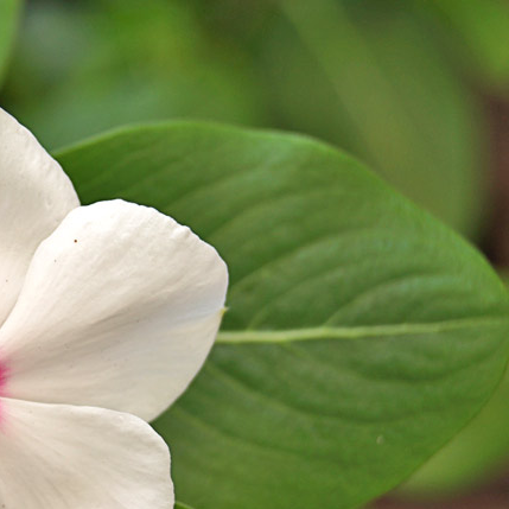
- the green leaf @ 309,320 breadth (centimeters): 3
